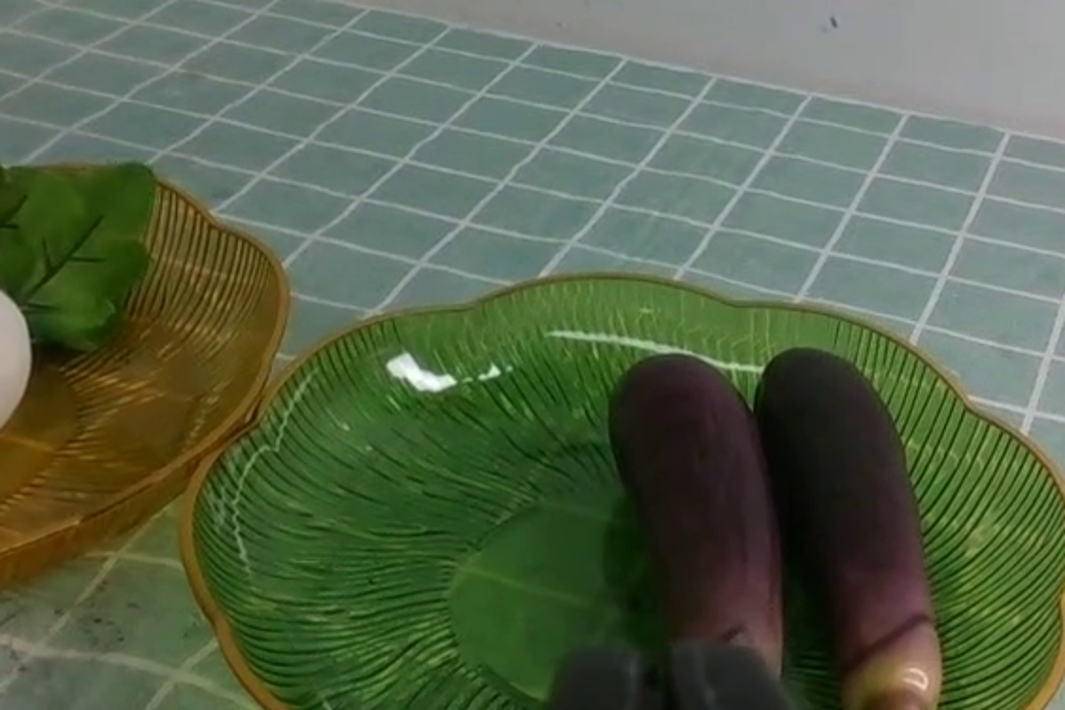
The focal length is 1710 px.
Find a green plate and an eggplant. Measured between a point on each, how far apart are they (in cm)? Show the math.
Green plate: at (414, 550), depth ≈ 52.8 cm
Eggplant: at (843, 490), depth ≈ 50.1 cm
Offset in the image plane ≈ 13.0 cm
Depth offset = 52.8 − 50.1 = 2.7 cm
Distance = √(offset in the image plane² + depth offset²) = √(13.0² + 2.7²) = 13.3 cm
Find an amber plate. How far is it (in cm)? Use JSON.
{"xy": [138, 405], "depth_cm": 58.4}
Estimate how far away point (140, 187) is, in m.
0.62
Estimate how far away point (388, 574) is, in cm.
51.7
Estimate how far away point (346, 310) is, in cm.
65.1
